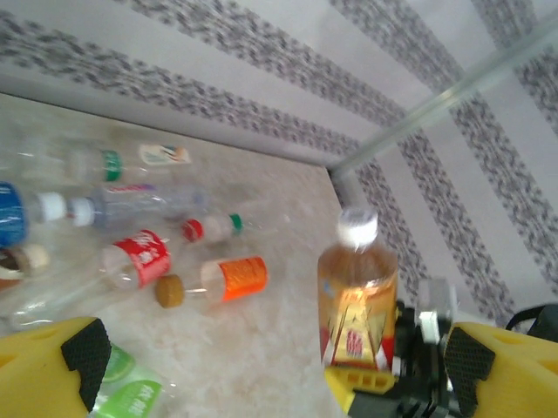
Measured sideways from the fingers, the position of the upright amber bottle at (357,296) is six centimetres to the right.
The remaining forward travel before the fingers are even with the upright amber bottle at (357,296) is fourteen centimetres.
